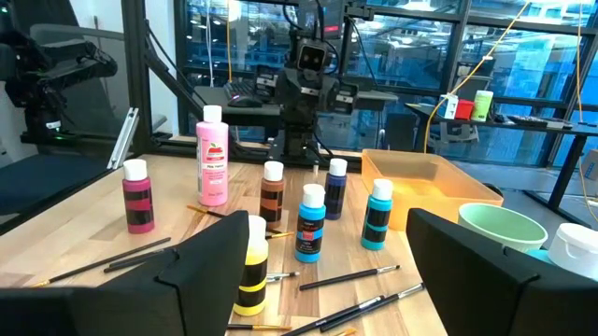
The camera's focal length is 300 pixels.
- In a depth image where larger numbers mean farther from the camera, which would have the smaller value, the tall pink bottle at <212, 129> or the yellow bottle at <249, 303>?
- The yellow bottle
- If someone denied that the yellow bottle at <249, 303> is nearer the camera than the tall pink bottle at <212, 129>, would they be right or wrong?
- Wrong
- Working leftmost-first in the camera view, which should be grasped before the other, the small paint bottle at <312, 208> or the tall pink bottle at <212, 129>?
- The tall pink bottle
